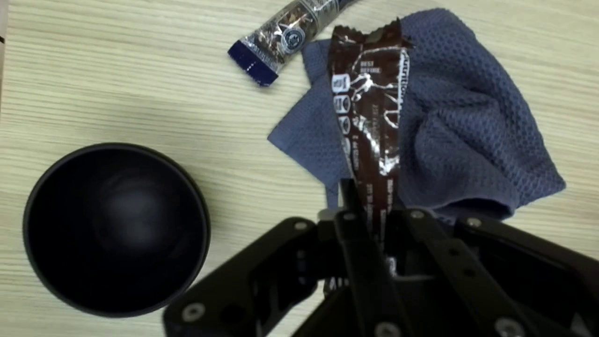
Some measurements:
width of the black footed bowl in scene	12.3 cm
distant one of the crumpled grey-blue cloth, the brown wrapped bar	the crumpled grey-blue cloth
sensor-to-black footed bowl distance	27.7 cm
